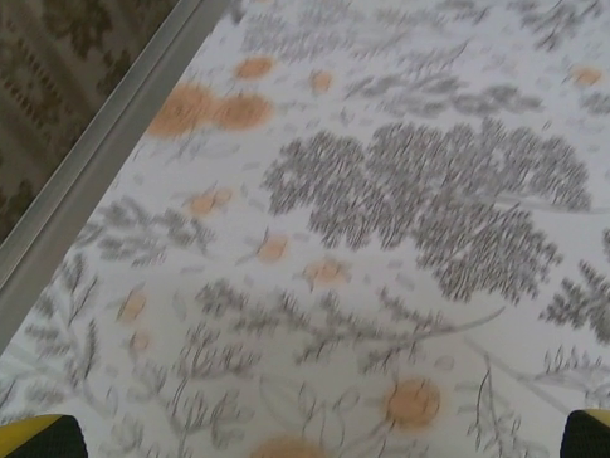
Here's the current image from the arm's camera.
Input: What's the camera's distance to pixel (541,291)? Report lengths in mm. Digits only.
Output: 201
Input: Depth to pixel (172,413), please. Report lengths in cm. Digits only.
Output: 19.3
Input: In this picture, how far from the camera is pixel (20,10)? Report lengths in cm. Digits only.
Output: 31.2
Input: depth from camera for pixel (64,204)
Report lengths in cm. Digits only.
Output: 28.1
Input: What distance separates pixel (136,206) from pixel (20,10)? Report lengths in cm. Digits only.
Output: 16.1
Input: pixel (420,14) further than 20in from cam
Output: No
